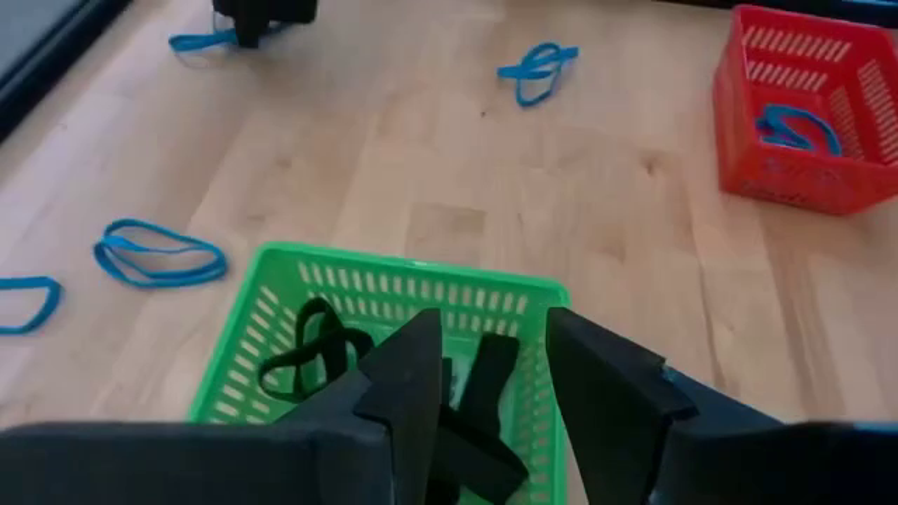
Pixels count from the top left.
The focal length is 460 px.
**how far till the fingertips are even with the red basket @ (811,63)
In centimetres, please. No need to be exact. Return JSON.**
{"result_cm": 29}

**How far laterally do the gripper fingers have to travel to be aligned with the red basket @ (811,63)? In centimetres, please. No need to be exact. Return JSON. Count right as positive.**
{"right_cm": 27}

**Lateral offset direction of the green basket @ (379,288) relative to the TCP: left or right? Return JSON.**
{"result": "left"}

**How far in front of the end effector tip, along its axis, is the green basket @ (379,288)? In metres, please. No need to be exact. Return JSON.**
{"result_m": 0.12}

